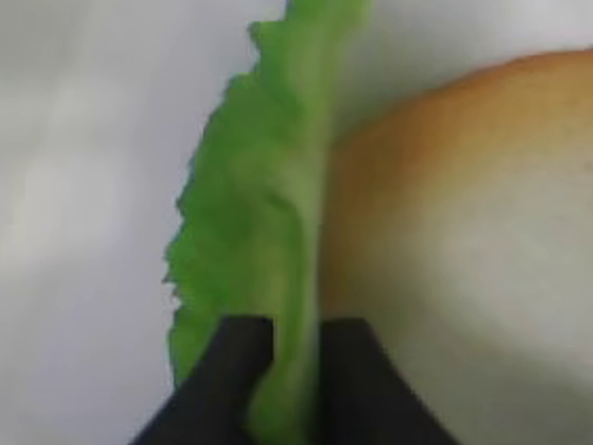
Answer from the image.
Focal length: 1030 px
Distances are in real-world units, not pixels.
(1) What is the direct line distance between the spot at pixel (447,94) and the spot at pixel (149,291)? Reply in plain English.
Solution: Roughly 7.8 cm in a straight line.
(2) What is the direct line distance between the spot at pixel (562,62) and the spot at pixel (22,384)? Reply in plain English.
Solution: Roughly 13.4 cm in a straight line.
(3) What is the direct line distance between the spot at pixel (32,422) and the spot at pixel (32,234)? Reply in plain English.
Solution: Roughly 3.9 cm in a straight line.
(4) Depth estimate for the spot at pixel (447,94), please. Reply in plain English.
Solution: The spot at pixel (447,94) sits about 14.9 cm away.
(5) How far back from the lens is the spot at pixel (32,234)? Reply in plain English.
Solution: I'd say 21.4 cm.
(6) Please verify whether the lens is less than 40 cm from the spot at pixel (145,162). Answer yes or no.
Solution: yes
